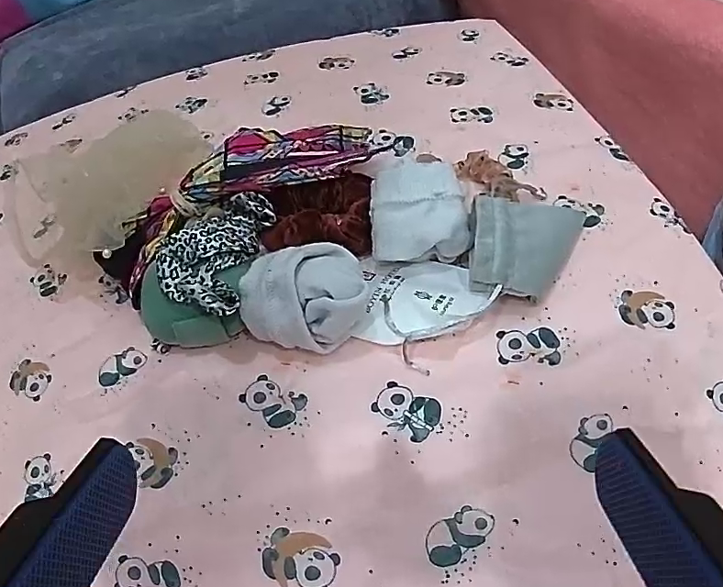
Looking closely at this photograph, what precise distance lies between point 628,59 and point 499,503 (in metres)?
0.526

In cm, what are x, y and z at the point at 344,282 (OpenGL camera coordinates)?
(-0.8, 0.5, -28.1)

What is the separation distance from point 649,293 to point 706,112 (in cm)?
31.5

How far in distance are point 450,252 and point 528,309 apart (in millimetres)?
56

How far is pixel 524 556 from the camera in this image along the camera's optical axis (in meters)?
0.224

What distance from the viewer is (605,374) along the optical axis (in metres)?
0.277

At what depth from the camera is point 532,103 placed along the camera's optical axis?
1.470 feet

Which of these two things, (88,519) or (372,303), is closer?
(88,519)

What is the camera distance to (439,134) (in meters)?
0.430

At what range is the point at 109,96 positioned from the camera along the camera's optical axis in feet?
1.886

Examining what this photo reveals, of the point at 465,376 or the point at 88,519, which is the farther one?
the point at 465,376

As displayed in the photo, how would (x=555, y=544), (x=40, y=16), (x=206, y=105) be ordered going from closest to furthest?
1. (x=555, y=544)
2. (x=206, y=105)
3. (x=40, y=16)

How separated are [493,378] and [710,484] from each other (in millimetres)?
128

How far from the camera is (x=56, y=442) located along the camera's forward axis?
0.953 ft

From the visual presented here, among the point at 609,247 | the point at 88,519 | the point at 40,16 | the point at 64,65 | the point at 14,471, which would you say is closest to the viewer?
the point at 88,519

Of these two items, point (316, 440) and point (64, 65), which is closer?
point (316, 440)

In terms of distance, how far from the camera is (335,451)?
0.271 metres

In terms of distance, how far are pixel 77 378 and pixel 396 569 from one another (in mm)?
223

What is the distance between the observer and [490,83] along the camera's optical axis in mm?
476

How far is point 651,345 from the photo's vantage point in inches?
11.14

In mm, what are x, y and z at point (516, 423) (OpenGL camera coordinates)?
(76, -65, -268)

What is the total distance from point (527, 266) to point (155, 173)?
0.239 metres

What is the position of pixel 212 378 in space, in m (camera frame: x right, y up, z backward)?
(-0.084, -0.048, -0.309)
